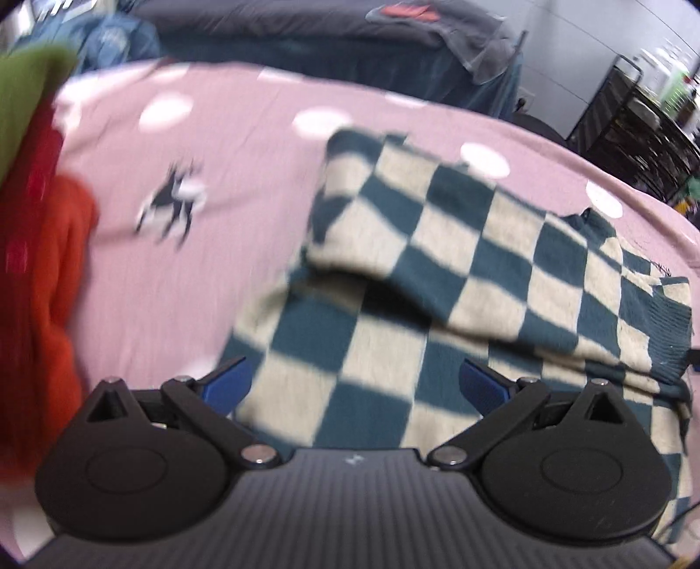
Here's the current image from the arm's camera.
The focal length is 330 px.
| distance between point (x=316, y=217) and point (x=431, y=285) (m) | 0.095 |
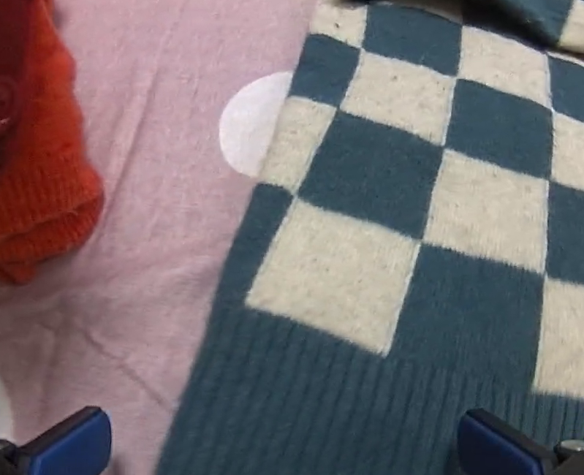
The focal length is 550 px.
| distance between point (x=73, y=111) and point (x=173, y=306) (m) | 0.086 |
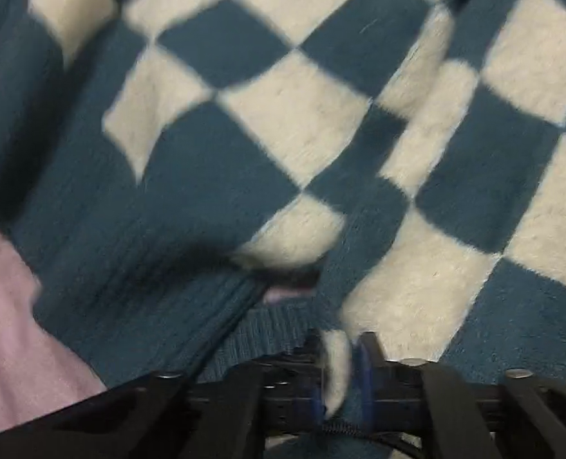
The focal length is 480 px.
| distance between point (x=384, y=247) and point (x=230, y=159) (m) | 0.065 |
